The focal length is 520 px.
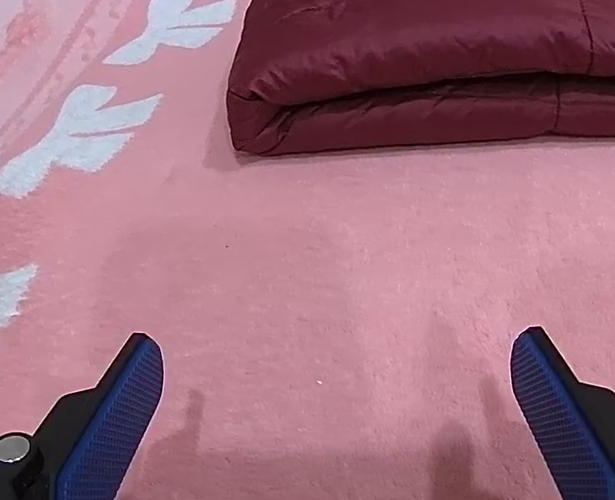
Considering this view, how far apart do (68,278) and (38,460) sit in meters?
0.150

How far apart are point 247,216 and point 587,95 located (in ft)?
0.516

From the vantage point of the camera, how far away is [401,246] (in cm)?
18.9

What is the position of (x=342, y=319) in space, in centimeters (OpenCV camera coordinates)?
(1.2, 2.3, 17.2)

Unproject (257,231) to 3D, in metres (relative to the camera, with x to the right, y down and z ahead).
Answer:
(-0.020, -0.007, 0.210)

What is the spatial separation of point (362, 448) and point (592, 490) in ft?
0.254

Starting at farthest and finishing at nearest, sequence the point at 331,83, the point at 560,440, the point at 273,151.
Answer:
the point at 273,151 > the point at 331,83 > the point at 560,440

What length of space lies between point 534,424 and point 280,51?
182 mm

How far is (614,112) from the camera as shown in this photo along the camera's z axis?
0.198 m

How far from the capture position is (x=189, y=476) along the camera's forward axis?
139mm

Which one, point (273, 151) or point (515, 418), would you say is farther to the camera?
point (273, 151)

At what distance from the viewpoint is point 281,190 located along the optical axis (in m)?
0.225

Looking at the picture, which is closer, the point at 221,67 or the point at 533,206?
the point at 533,206

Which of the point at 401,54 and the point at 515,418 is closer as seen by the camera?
the point at 515,418

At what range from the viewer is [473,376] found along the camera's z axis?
0.482 feet

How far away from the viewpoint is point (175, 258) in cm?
20.7

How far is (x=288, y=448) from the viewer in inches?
5.58

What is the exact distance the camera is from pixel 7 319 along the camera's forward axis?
0.196 meters

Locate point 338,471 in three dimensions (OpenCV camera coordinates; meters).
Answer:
(0.008, 0.061, 0.134)

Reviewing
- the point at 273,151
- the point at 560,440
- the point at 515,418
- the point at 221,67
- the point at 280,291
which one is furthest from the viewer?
the point at 221,67

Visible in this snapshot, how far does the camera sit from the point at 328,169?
230 millimetres

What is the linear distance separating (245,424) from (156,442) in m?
0.029

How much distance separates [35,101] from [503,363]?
36.7cm
